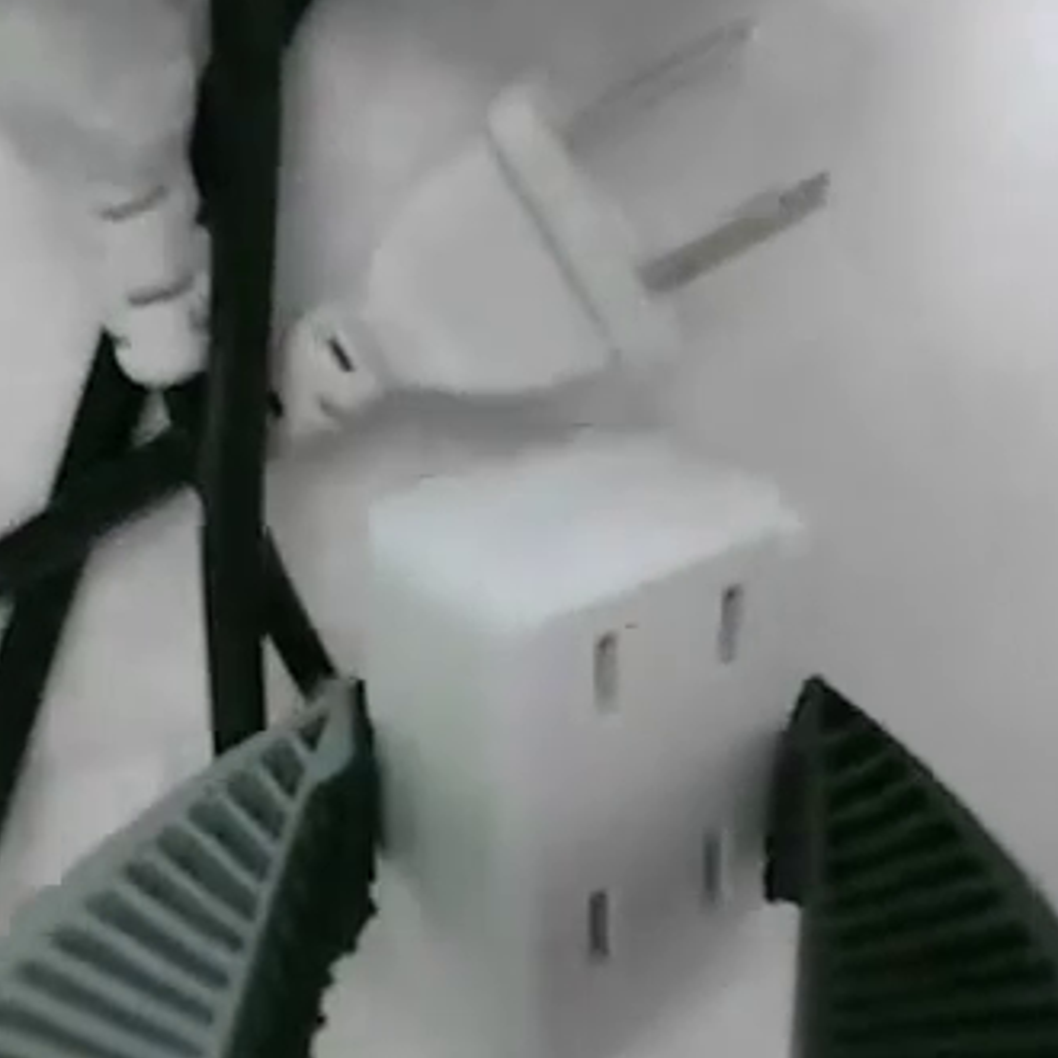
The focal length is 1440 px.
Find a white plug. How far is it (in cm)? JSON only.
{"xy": [581, 626], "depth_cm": 9.5}
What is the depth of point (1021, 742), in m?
0.130
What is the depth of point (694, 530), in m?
0.102
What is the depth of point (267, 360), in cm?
11.5
